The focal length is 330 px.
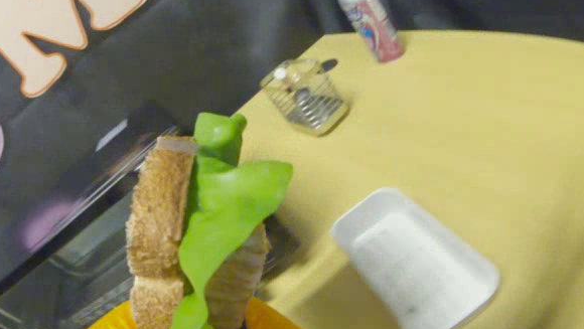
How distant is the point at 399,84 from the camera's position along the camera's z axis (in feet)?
1.59

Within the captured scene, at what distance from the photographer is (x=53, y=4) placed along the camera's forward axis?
461mm

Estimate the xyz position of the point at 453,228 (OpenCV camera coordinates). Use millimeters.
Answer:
(153, 65, 274)

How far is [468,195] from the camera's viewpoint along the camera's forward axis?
0.29m

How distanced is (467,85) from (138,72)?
62.0cm

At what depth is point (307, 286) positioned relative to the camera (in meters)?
0.29

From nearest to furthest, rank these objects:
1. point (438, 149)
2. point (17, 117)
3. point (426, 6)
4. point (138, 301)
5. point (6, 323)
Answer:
1. point (138, 301)
2. point (6, 323)
3. point (438, 149)
4. point (17, 117)
5. point (426, 6)

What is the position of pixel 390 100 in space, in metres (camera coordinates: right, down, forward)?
(0.149, -0.105, 0.465)

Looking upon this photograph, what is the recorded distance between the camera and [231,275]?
0.292 feet

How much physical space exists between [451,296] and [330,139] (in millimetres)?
299

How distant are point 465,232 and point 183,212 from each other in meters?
0.27

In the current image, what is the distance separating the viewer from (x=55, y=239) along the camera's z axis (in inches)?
7.52

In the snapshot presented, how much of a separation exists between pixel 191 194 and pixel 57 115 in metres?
0.66

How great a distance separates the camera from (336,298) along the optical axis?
0.27 metres

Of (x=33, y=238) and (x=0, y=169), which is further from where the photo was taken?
(x=0, y=169)

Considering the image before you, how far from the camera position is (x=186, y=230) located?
0.290ft

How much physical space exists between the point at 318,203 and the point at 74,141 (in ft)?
1.80

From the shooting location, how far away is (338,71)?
615 mm

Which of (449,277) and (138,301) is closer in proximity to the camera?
(138,301)

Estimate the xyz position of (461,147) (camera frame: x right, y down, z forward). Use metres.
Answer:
(0.196, -0.020, 0.339)

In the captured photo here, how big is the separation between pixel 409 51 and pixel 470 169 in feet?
1.08

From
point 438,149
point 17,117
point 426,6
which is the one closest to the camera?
point 438,149
